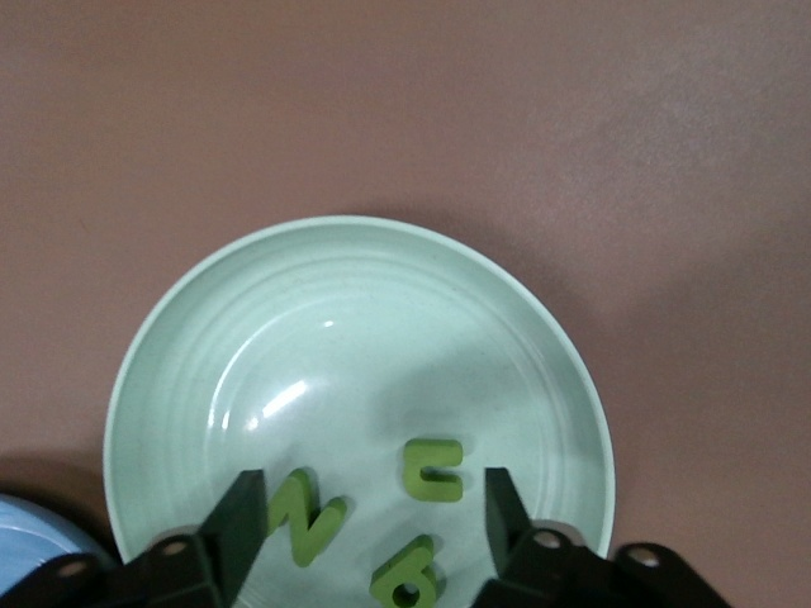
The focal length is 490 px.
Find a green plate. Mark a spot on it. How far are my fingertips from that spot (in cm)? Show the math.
Where the fingertips would meet: at (375, 484), depth ≈ 16.4 cm
Green plate: at (342, 329), depth ≈ 20.5 cm
Forward = object depth − fingertip depth = 20.5 − 16.4 = 4.1 cm
Right of the fingertips ≈ -1.6 cm
Down from the fingertips ≈ -5.0 cm
Straight-line distance = √(forward² + right² + down²) = √(4.1² + (-1.6)² + (-5.0)²) = 6.7 cm
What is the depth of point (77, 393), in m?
0.230
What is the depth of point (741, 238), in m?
0.188
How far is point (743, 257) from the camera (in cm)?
18.9
